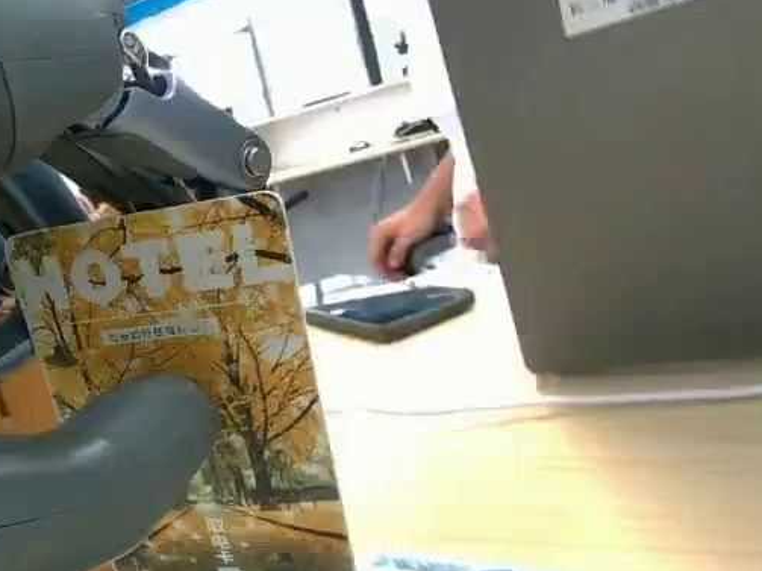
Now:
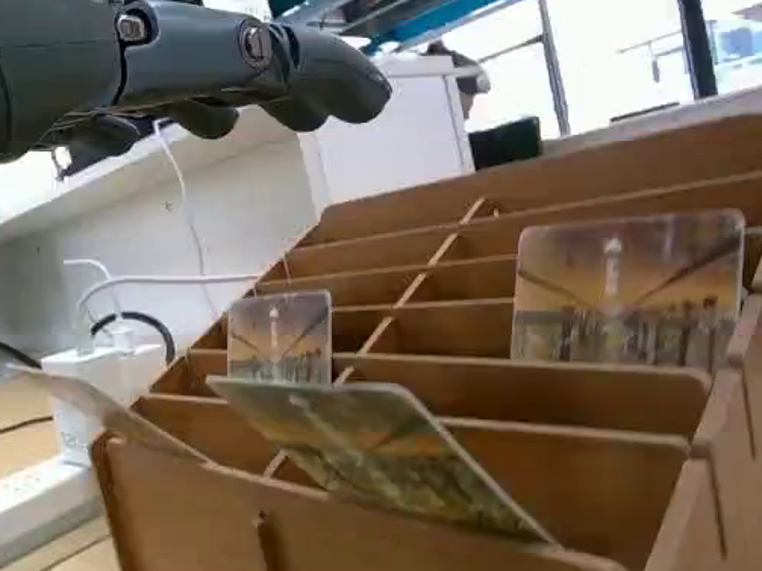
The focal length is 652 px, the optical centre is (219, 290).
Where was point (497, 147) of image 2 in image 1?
hidden
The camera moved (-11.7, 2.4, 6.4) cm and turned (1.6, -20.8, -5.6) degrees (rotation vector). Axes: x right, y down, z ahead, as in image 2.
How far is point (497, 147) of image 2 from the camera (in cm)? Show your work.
In image 1: hidden, so can't triangulate
Depth ≈ 253.3 cm
